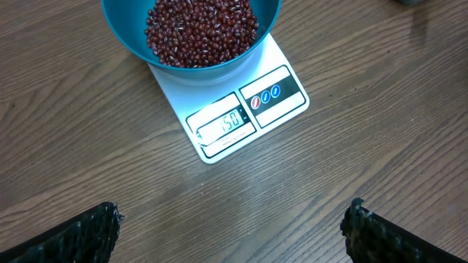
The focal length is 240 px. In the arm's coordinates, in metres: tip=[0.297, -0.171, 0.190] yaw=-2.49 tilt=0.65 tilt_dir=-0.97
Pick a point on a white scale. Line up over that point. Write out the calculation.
White scale: pixel (229, 108)
Going straight down, the gripper lands at: (227, 191)
Offset right in the picture ≈ 0.001 m
Offset up in the picture ≈ 0.099 m
Picture right, in the arm's axes = (cos(yaw), sin(yaw)) = (cos(-2.49), sin(-2.49)) = (-0.795, -0.606)
Picture up, in the arm's axes = (-sin(yaw), cos(yaw)) = (0.606, -0.795)
Move = offset right × picture right + offset up × picture up = 0.001 × (-0.795, -0.606) + 0.099 × (0.606, -0.795) = (0.059, -0.079) m
New position = tip + move = (0.297, -0.171) + (0.059, -0.079) = (0.356, -0.250) m
Length of the move = √(0.059² + (-0.079)²) = 0.099 m
Lined up already (within 0.02 m)? 0.099 ≥ 0.02, so no
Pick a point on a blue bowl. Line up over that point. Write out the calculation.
Blue bowl: pixel (126, 12)
Going straight down, the gripper lands at: (227, 191)
Offset right in the picture ≈ -0.110 m
Offset up in the picture ≈ 0.184 m
Picture right, in the arm's axes = (cos(yaw), sin(yaw)) = (cos(-2.49), sin(-2.49)) = (-0.795, -0.606)
Picture up, in the arm's axes = (-sin(yaw), cos(yaw)) = (0.606, -0.795)
Move = offset right × picture right + offset up × picture up = -0.110 × (-0.795, -0.606) + 0.184 × (0.606, -0.795) = (0.199, -0.080) m
New position = tip + move = (0.297, -0.171) + (0.199, -0.080) = (0.496, -0.251) m
Length of the move = √(0.199² + (-0.080)²) = 0.214 m
Lined up already (within 0.02 m)? 0.214 ≥ 0.02, so no
